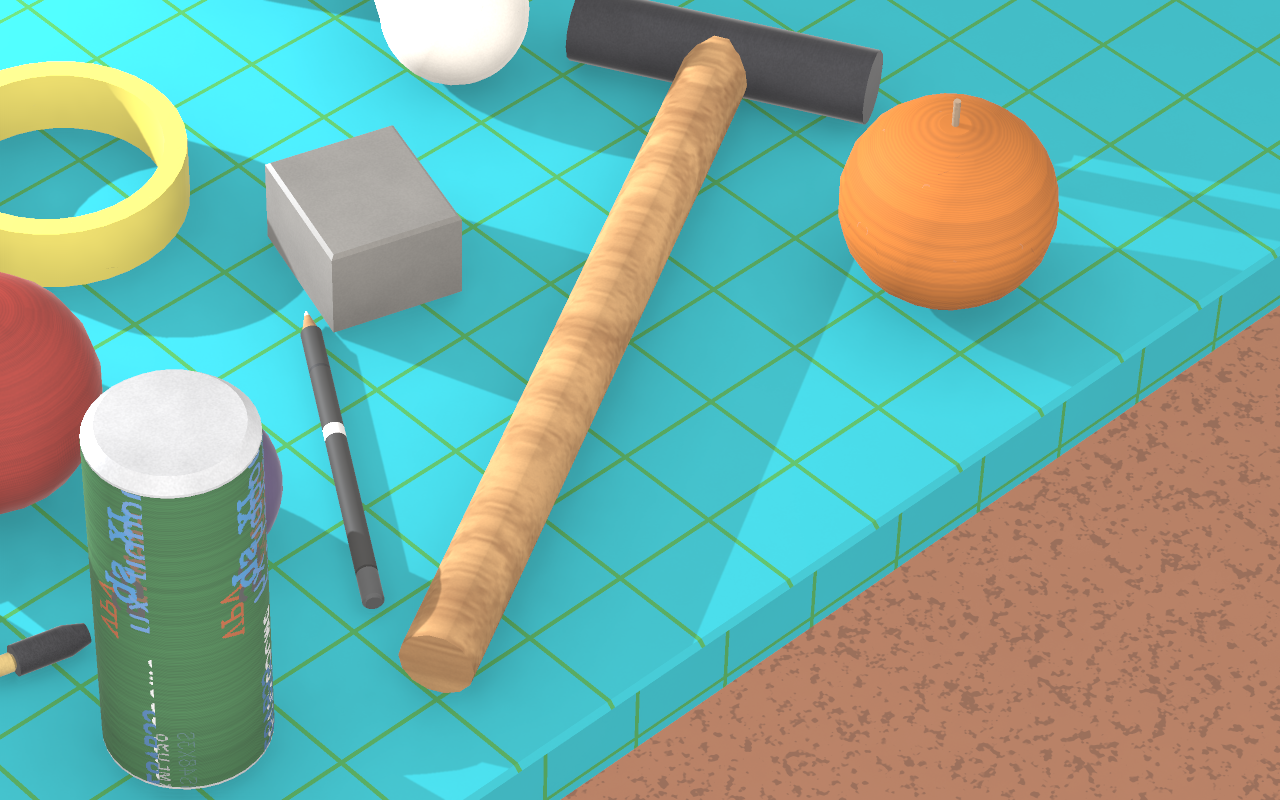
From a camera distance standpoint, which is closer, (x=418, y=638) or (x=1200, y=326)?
(x=418, y=638)

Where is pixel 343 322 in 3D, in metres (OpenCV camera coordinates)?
(-0.100, -0.026, 1.626)

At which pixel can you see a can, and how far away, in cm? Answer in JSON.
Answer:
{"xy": [179, 577], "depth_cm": 140.9}

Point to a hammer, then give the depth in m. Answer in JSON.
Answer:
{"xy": [617, 284], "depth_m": 1.613}

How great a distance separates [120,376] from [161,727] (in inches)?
7.54

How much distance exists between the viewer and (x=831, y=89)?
1699mm

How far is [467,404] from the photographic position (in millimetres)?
1605

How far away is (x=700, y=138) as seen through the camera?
1.672 meters

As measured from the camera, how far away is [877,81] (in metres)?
1.715

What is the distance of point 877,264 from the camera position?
5.299ft

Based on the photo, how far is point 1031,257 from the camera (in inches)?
63.61

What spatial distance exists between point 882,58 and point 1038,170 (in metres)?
0.122

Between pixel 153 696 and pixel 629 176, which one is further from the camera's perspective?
pixel 629 176

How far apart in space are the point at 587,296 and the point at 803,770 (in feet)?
2.412

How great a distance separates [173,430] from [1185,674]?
104.6 centimetres

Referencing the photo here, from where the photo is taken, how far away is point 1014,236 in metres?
1.604

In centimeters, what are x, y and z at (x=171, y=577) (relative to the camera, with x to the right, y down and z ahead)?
(-13.7, 5.2, 140.9)

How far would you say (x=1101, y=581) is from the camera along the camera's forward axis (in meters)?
2.402

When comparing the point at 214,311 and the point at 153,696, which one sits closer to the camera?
the point at 153,696
